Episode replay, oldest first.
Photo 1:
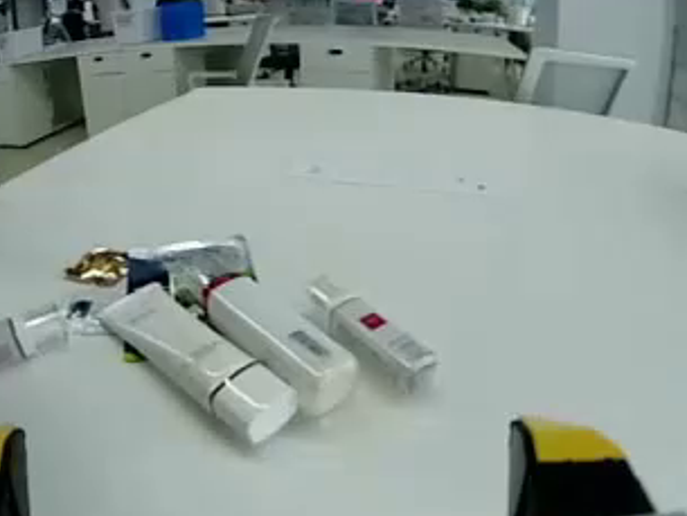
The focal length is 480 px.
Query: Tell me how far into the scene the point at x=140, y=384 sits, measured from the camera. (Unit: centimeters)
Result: ~30.1 cm
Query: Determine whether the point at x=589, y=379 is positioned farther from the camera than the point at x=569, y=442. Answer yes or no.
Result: yes
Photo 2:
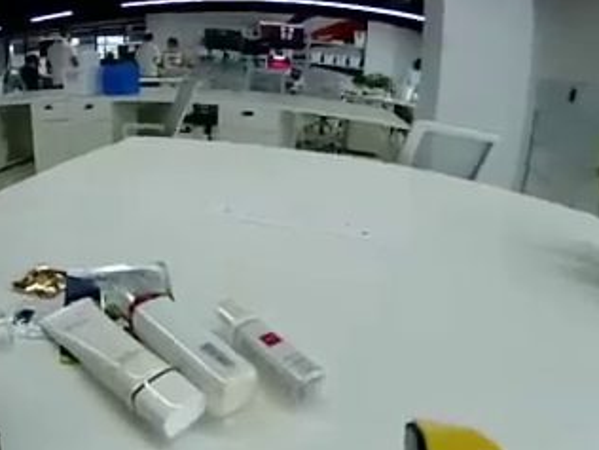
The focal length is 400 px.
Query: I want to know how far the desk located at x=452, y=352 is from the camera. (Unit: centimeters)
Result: ~37.6 cm
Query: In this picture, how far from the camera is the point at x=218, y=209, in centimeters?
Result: ~65.6 cm
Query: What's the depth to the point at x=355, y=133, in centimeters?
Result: ~483.9 cm
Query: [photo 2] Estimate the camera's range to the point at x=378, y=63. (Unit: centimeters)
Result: ~552.1 cm
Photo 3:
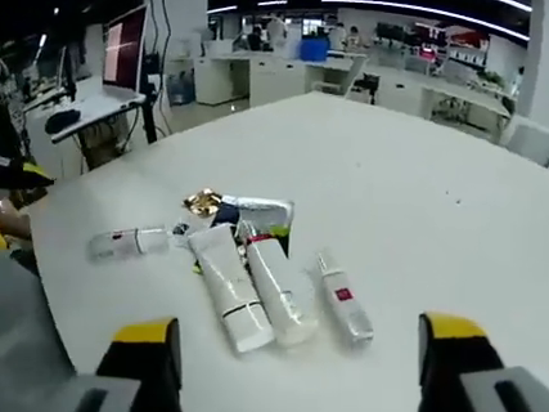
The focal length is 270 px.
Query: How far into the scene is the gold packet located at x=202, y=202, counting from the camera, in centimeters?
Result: ~43.6 cm
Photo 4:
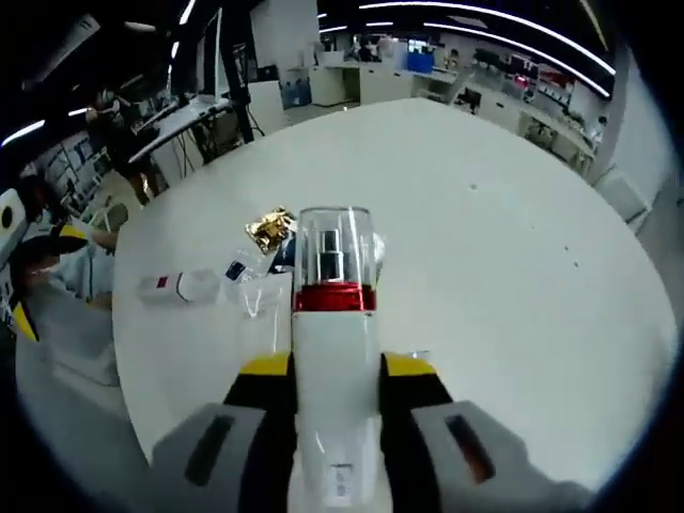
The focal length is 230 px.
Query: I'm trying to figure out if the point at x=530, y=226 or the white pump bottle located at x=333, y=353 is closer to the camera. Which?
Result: the white pump bottle located at x=333, y=353
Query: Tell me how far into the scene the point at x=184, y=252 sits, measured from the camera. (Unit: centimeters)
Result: ~26.9 cm
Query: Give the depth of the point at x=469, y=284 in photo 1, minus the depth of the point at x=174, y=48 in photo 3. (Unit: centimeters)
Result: -312.1 cm
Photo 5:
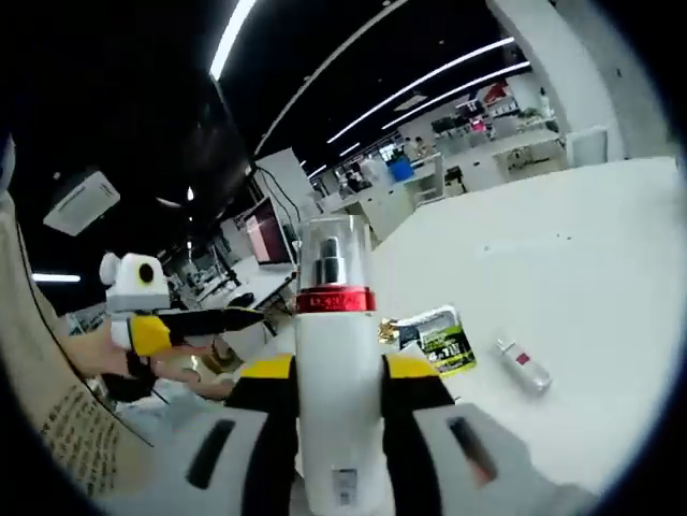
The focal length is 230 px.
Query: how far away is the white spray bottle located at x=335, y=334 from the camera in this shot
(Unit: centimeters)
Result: ~9.2 cm
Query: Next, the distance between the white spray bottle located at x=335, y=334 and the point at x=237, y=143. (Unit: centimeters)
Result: ~54.5 cm
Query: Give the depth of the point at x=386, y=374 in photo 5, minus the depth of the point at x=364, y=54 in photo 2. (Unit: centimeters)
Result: -540.9 cm
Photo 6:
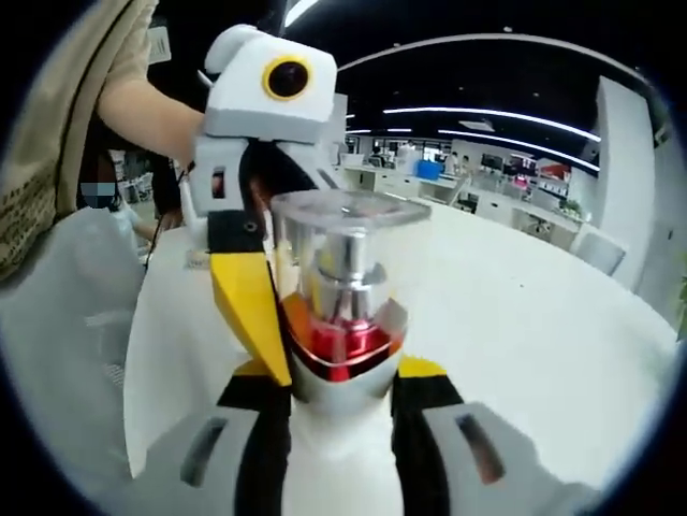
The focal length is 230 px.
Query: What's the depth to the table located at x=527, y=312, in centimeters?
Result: ~26.3 cm
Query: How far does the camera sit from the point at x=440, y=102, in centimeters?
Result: ~383.1 cm
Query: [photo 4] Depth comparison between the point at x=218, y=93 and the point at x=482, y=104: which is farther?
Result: the point at x=482, y=104
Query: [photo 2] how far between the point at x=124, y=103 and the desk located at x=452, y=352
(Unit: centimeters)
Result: ~274.1 cm
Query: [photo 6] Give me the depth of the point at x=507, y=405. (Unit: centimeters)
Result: ~13.5 cm
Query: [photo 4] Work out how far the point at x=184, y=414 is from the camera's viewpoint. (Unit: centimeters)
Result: ~13.6 cm
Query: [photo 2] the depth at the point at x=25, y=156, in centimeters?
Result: ~335.5 cm
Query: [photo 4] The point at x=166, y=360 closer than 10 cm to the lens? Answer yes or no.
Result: no
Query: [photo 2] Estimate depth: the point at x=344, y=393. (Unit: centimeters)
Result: ~30.7 cm
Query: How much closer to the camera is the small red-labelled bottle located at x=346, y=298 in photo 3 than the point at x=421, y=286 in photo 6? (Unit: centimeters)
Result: 8.7 cm
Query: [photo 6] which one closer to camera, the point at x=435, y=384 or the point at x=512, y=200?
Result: the point at x=435, y=384
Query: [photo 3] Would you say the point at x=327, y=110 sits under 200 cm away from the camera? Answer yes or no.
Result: yes
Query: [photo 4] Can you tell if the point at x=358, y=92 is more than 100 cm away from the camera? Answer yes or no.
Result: yes
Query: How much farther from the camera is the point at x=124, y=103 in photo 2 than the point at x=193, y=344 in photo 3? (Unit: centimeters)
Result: 229.4 cm
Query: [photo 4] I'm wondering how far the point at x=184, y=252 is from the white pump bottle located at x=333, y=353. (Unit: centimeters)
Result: ~29.0 cm
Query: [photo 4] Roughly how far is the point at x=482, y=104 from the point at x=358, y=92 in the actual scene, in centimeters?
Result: ~243.6 cm
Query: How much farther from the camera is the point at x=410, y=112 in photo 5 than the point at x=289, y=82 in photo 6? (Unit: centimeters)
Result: 477.6 cm
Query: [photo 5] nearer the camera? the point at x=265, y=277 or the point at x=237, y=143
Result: the point at x=237, y=143
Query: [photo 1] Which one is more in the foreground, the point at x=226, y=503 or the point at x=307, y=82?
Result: the point at x=226, y=503
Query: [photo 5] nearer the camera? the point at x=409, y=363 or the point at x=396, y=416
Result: the point at x=396, y=416
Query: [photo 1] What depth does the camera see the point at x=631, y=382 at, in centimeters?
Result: ~30.5 cm
